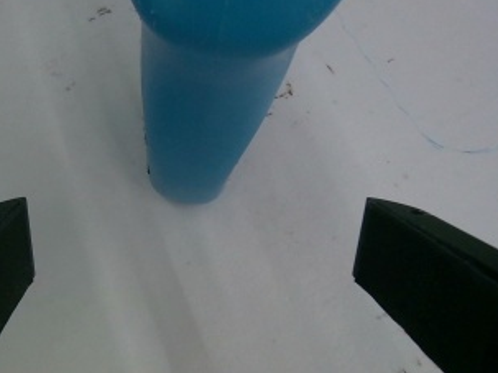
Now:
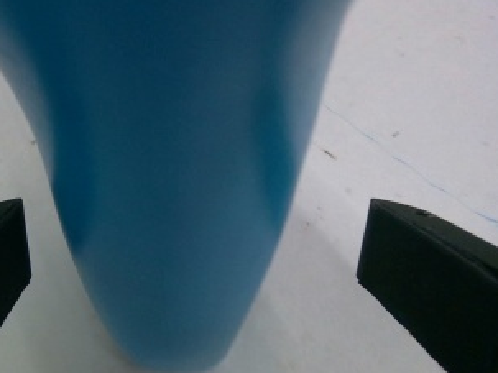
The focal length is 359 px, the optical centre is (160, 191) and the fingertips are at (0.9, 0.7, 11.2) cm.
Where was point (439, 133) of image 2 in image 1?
[426, 65]
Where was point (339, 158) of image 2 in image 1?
[337, 74]
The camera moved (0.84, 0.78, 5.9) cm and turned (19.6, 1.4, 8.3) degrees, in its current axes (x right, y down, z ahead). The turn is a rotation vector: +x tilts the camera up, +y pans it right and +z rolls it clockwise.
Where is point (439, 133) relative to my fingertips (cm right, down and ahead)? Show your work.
Match in image 1: (426, 65)
Lens distortion: small
Corrected for the turn = (426, 65) rotated by (-19.6, -1.4, -8.3) degrees = (384, 161)
Disparity in x = 384 - 439 = -55 px
Pixels from centre = 384 - 160 = 224 px
Depth = (focal length * move right - pixels from centre * move ahead) / disparity = (359 * 0.84 - 224 * 5.9) / (-55) = (301.56 - 1321.6) / (-55) = -1020.04 / (-55) = 18.5 cm
Right of the camera ~ 14.6 cm
Down from the camera ~ -3.0 cm
Offset = (right, down, depth) - fingertips = (14.6, -3.0, 18.5) - (0.9, 0.7, 11.2) = (13.7, -3.7, 7.3) cm
Between the fingers? no
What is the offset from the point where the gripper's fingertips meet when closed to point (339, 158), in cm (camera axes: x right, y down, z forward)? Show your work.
Match in image 1: (337, 74)
Lens distortion: small
Corrected for the turn = (337, 74) rotated by (-19.6, -1.4, -8.3) degrees = (307, 179)
Disparity in x = 307 - 339 = -32 px
Pixels from centre = 307 - 160 = 147 px
Depth = (focal length * move right - pixels from centre * move ahead) / disparity = (359 * 0.84 - 147 * 5.9) / (-32) = (301.56 - 867.3) / (-32) = -565.74 / (-32) = 17.7 cm
Right of the camera = (x - centre x) * depth / focal length = (339 - 160) * 17.7 / 359 = 8.8 cm
Down from the camera = (y - centre y) * depth / focal length = (158 - 191) * 17.7 / 359 = -1.6 cm
Offset = (right, down, depth) - fingertips = (8.8, -1.6, 17.7) - (0.9, 0.7, 11.2) = (7.9, -2.3, 6.5) cm
Between the fingers? no
